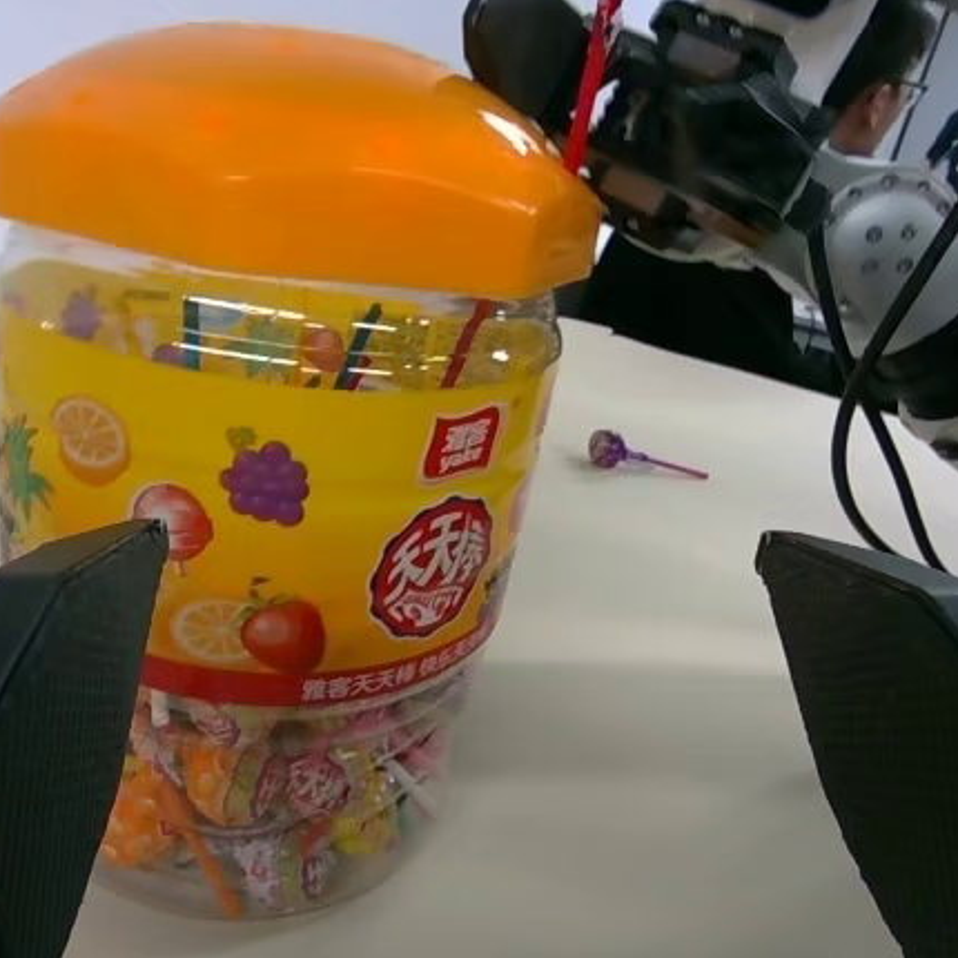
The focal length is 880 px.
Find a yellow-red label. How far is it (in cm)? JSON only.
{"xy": [344, 520], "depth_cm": 17.9}
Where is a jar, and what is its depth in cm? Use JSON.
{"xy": [275, 339], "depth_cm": 16.1}
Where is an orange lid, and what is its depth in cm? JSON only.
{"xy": [246, 150], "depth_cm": 14.7}
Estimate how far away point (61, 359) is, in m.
0.168
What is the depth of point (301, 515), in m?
0.176
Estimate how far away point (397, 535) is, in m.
0.185
